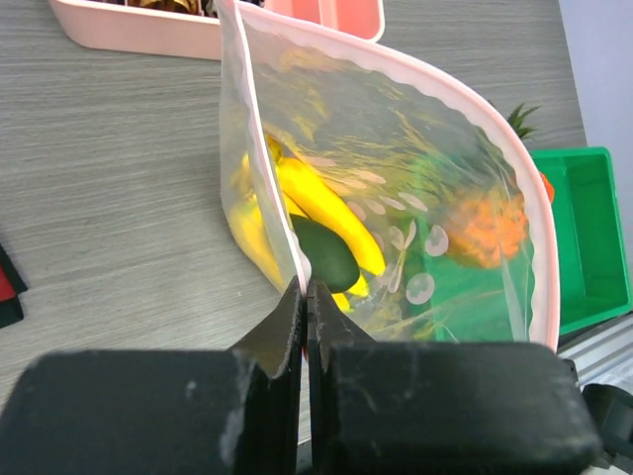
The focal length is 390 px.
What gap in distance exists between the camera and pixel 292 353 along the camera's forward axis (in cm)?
8.1

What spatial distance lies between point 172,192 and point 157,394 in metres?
0.38

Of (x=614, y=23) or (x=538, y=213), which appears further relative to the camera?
(x=614, y=23)

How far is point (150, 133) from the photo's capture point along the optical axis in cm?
37.8

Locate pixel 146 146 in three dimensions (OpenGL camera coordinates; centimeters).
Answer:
(-16.6, 9.0, -37.6)

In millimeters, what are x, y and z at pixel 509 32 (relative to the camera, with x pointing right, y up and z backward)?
(299, 323, -598)

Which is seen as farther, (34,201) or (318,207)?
(34,201)

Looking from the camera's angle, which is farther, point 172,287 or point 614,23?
point 614,23

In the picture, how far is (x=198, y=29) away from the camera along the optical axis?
1.105 ft

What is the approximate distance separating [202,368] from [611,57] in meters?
0.83

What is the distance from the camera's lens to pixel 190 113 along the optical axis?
0.39m

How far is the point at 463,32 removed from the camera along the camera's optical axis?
558 millimetres

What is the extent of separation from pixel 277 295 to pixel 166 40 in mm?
270

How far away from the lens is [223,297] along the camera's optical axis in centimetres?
39.5

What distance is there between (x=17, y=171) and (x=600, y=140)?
828 mm

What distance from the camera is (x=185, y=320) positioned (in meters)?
0.38

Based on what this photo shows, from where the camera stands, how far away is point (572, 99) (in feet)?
2.12

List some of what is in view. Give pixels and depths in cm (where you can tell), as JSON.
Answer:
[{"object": "zip-top bag", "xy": [415, 168]}, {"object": "banana", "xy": [326, 203], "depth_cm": 25.1}]
